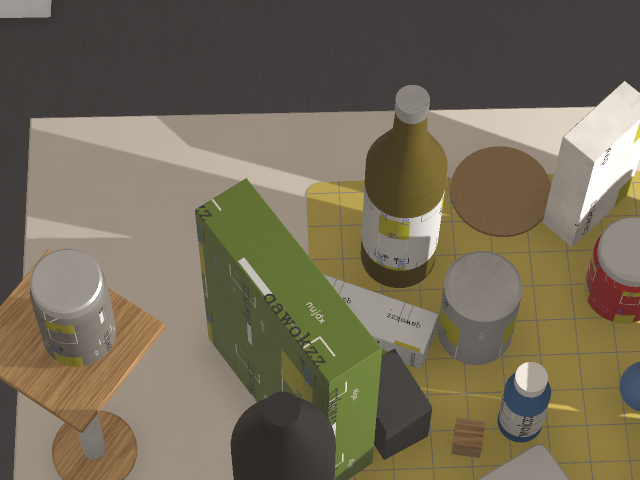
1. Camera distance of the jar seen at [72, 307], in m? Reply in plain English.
Roughly 1.52 m from the viewpoint.
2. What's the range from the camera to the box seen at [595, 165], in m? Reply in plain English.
The camera is 1.82 m from the box seen at [595, 165].
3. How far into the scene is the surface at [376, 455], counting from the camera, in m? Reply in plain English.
It's about 1.87 m away.
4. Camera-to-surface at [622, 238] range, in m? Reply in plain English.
Around 1.87 m.
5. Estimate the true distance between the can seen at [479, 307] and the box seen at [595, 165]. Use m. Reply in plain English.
Straight line: 0.17 m.
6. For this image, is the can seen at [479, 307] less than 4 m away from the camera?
Yes.
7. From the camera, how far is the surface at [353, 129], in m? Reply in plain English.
Roughly 2.03 m from the viewpoint.
